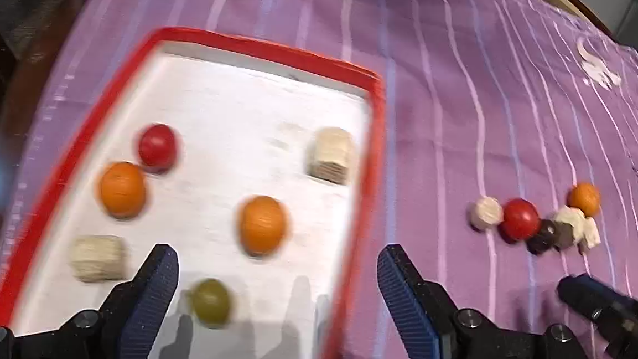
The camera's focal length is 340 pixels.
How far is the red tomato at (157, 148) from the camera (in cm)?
23.7
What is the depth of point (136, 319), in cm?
7.8
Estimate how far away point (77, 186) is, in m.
0.221
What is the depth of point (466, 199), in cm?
23.2
